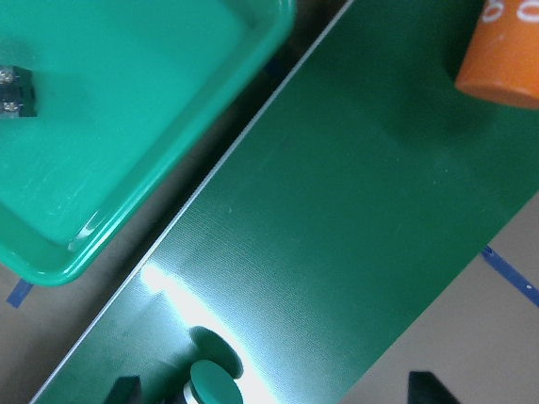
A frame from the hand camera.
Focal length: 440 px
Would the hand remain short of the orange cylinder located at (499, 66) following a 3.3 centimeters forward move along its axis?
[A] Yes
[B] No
A
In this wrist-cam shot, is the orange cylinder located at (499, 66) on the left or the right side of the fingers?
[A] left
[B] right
B
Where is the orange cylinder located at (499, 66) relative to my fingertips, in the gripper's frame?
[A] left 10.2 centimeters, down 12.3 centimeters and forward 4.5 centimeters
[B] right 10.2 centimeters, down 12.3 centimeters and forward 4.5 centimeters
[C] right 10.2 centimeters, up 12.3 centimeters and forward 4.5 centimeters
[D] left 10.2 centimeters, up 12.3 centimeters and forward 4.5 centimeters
C
